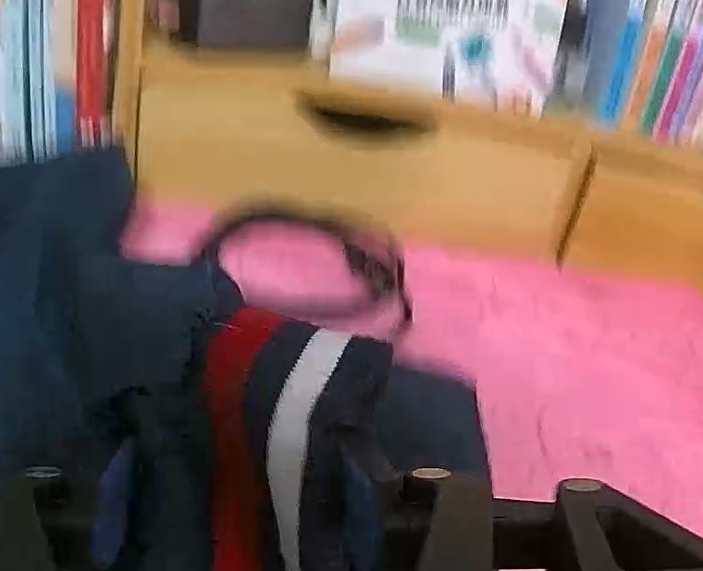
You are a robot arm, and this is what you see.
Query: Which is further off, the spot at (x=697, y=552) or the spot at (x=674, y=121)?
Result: The spot at (x=674, y=121)
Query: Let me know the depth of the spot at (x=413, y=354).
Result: 298 mm
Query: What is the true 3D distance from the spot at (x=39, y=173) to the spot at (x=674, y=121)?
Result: 342 mm
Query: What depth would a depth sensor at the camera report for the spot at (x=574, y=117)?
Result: 354 mm
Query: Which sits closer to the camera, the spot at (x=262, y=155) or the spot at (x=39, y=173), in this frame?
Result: The spot at (x=39, y=173)
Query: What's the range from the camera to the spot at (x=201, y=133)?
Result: 333 mm
